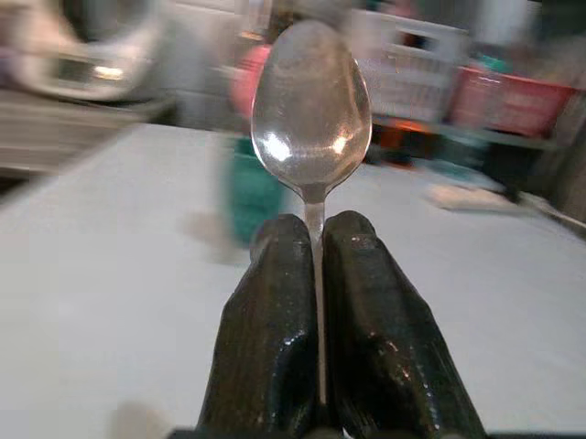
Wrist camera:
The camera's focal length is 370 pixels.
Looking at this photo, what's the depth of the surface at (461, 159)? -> 79.3 cm
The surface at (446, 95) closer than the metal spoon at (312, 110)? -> Nope
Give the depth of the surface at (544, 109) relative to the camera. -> 85.7 cm
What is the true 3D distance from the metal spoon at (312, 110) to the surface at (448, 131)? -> 75.7 cm
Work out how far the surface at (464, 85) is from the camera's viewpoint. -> 79.6 cm
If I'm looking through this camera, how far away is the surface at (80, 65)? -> 85.7 cm
